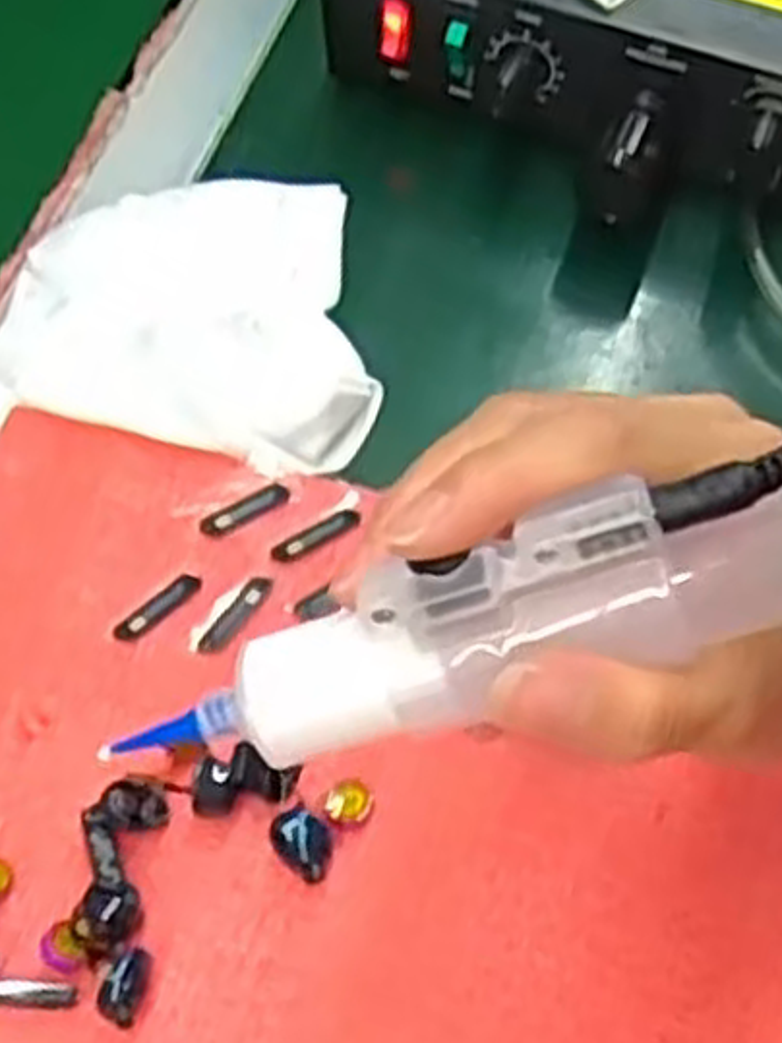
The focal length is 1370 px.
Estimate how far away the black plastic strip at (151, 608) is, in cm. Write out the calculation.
Edge pixels: (116, 641), (198, 577)
Physical span ≈ 2.9 cm
Apparent span = √((198 - 116)² + (641 - 577)²) = 104 px
Distance = focal length × physical span / apparent span = 1370 × 2.9 / 104 = 38.2 cm
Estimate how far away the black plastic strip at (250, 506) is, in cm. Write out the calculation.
Edge pixels: (200, 532), (288, 489)
Physical span ≈ 2.8 cm
Apparent span = √((288 - 200)² + (532 - 489)²) = 98 px
Distance = focal length × physical span / apparent span = 1370 × 2.8 / 98 = 39.1 cm
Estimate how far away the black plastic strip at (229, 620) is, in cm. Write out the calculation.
Edge pixels: (263, 577), (203, 655)
Physical span ≈ 2.7 cm
Apparent span = √((263 - 203)² + (655 - 577)²) = 98 px
Distance = focal length × physical span / apparent span = 1370 × 2.7 / 98 = 37.7 cm
